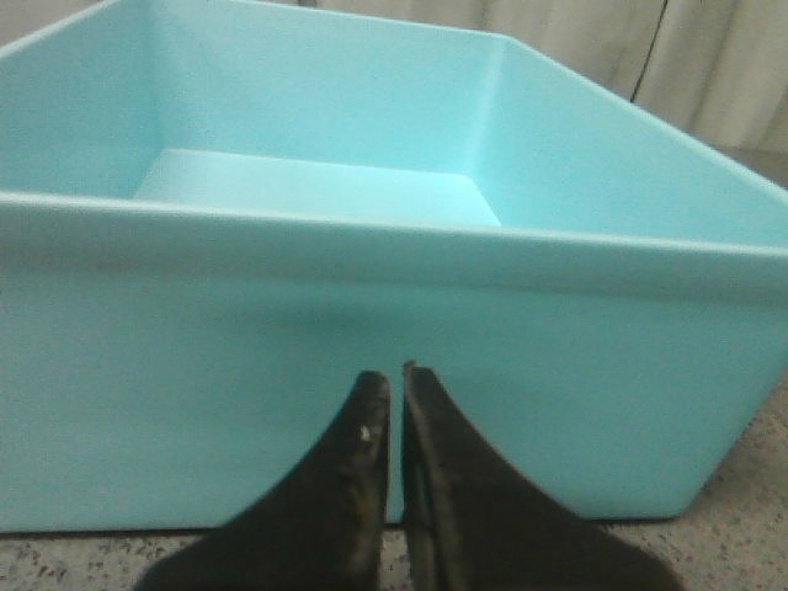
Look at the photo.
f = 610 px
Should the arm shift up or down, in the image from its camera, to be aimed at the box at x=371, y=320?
In the wrist camera frame, the gripper points at the box at x=371, y=320 by going up.
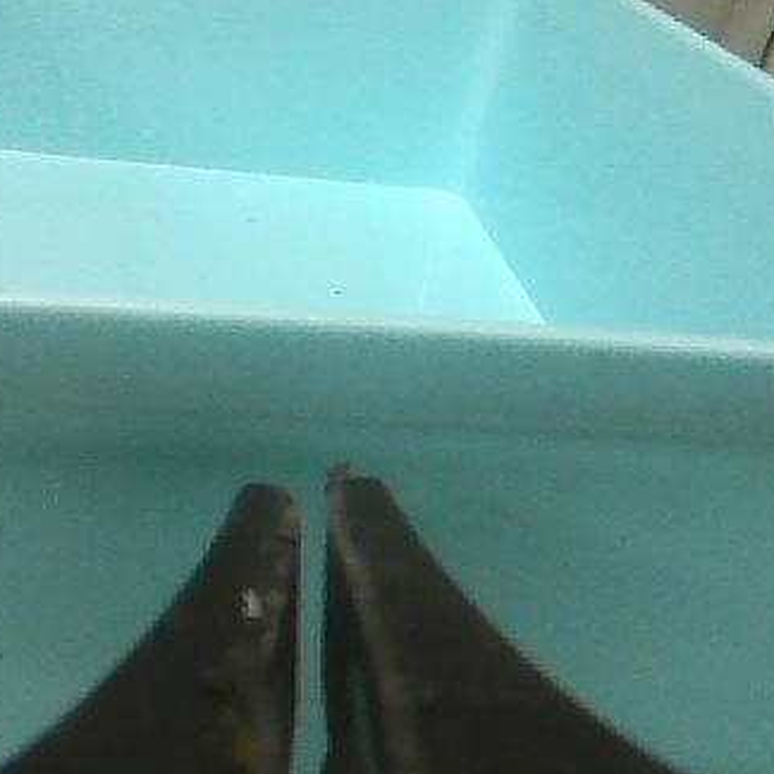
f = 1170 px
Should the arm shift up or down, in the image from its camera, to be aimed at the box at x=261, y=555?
In the wrist camera frame, the gripper points at the box at x=261, y=555 by going up.
